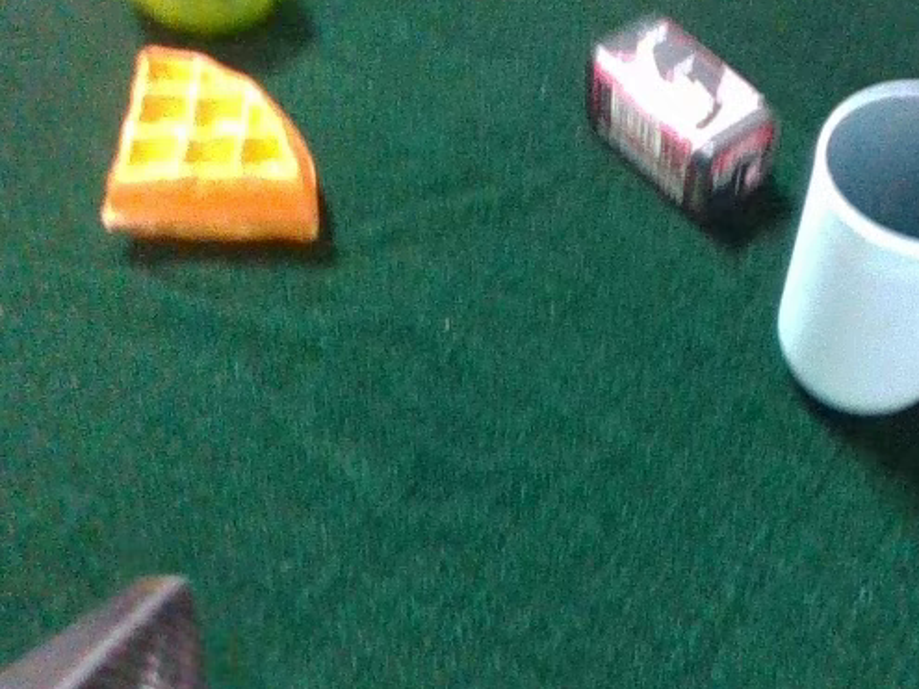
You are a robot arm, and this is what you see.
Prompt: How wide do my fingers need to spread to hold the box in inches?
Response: 2.2

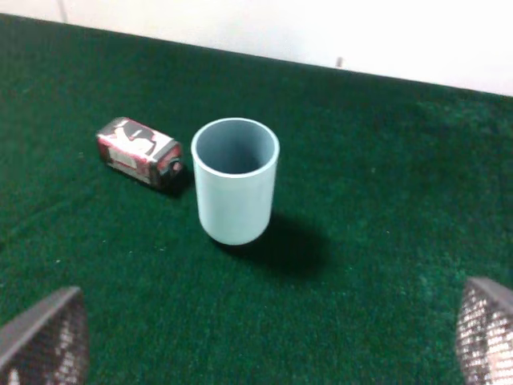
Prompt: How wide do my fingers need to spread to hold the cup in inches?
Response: 2.6

